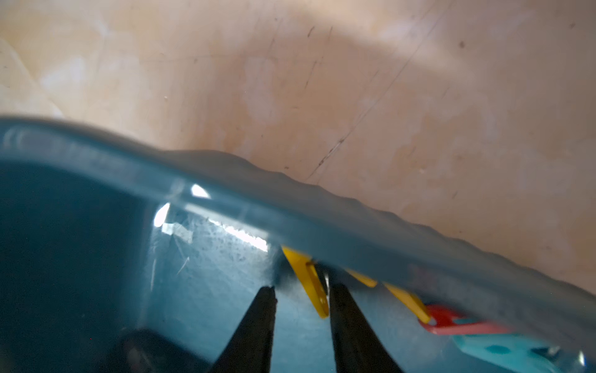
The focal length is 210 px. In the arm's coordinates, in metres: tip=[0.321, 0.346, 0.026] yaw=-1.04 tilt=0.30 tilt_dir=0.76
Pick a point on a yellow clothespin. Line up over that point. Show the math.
Yellow clothespin: pixel (309, 280)
Spot straight below the gripper: (301, 289)
Offset right in the picture: about 0.004 m
Offset up in the picture: about 0.013 m
Picture right, in the arm's axes = (cos(yaw), sin(yaw)) = (cos(-1.04), sin(-1.04)) = (0.506, -0.862)
Picture up, in the arm's axes = (-sin(yaw), cos(yaw)) = (0.862, 0.506)
Move = offset right * picture right + offset up * picture up = 0.004 * (0.506, -0.862) + 0.013 * (0.862, 0.506) = (0.013, 0.003) m
Goal = tip + move = (0.321, 0.346) + (0.013, 0.003) = (0.334, 0.349) m
Length of the move = sqrt(0.013^2 + 0.003^2) = 0.013 m
Lined up to begin with (within 0.02 m)? 0.013 < 0.02, so yes
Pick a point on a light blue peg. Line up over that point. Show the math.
Light blue peg: pixel (497, 349)
Spot straight below the gripper: (301, 289)
Offset right in the picture: about 0.085 m
Offset up in the picture: about -0.015 m
Picture right, in the arm's axes = (cos(yaw), sin(yaw)) = (cos(-1.04), sin(-1.04)) = (0.506, -0.862)
Picture up, in the arm's axes = (-sin(yaw), cos(yaw)) = (0.862, 0.506)
Move = offset right * picture right + offset up * picture up = 0.085 * (0.506, -0.862) + (-0.015) * (0.862, 0.506) = (0.030, -0.081) m
Goal = tip + move = (0.321, 0.346) + (0.030, -0.081) = (0.351, 0.265) m
Length of the move = sqrt(0.030^2 + (-0.081)^2) = 0.086 m
Lined up to begin with (within 0.02 m)? 0.086 >= 0.02, so no
